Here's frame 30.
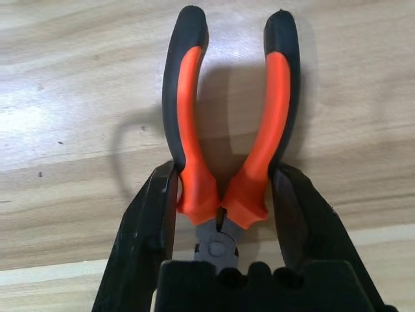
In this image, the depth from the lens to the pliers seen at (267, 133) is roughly 4.2 in.
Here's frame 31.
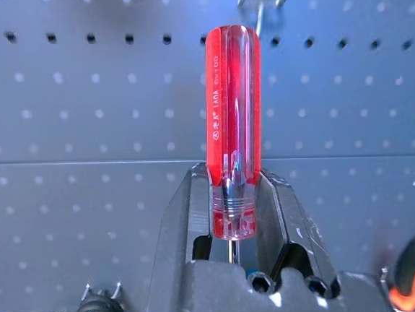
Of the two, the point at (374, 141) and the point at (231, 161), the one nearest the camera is the point at (231, 161).
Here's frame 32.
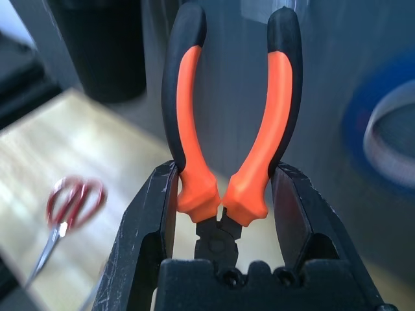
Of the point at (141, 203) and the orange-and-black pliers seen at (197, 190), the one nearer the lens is the point at (141, 203).
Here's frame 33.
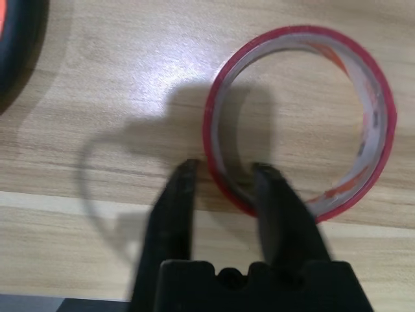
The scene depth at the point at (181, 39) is 4.6 in.
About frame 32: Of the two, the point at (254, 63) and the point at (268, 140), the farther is the point at (254, 63).
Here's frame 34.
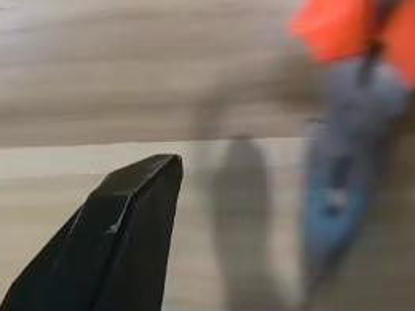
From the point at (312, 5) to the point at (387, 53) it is 0.9 in.
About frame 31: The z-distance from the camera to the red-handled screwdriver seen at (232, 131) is 4.8 in.
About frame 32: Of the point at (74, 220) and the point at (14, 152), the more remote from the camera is the point at (14, 152).
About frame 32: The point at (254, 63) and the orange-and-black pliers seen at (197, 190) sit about 6.6 in from each other.
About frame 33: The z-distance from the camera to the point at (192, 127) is 4.9 in.
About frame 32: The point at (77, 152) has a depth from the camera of 20.3 in.
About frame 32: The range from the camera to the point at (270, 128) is 4.3 in.
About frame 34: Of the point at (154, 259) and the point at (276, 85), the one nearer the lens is the point at (154, 259).
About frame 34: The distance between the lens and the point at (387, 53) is 6.1 in.
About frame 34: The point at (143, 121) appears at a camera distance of 7.4 in.
